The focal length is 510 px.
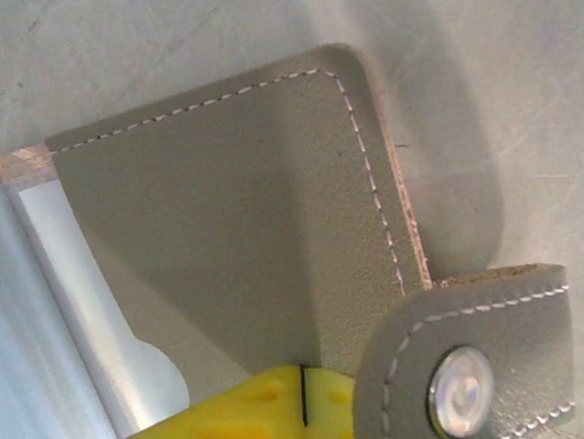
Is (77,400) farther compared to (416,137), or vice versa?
(77,400)

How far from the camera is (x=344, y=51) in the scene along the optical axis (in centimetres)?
7.5

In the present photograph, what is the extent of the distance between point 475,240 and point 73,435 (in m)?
0.094

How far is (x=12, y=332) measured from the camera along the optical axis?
0.110 m

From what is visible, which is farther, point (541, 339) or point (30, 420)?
point (30, 420)

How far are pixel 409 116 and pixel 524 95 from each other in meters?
0.016

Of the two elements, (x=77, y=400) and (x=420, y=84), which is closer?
(x=420, y=84)

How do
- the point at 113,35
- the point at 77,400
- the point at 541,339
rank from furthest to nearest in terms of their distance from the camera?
the point at 77,400
the point at 113,35
the point at 541,339

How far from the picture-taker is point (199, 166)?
0.276 ft

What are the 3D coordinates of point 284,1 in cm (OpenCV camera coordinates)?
(-0.1, -3.3, 7.6)

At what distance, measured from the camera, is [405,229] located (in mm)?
76

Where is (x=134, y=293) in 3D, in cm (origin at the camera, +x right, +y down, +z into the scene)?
(-3.0, 1.4, 9.7)

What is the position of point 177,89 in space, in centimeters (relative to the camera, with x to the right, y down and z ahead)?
(-1.9, -2.2, 8.6)

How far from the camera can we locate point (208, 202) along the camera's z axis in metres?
0.085

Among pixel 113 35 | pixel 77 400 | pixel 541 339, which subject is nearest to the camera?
pixel 541 339

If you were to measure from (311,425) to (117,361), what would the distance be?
51 mm

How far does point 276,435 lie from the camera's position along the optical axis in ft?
0.224

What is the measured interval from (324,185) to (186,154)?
0.95 inches

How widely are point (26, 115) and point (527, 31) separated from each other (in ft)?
0.289

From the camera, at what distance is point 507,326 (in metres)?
0.061

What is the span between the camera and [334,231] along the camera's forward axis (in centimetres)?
7.9

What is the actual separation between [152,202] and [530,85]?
0.062 m

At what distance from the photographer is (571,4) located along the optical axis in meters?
0.065
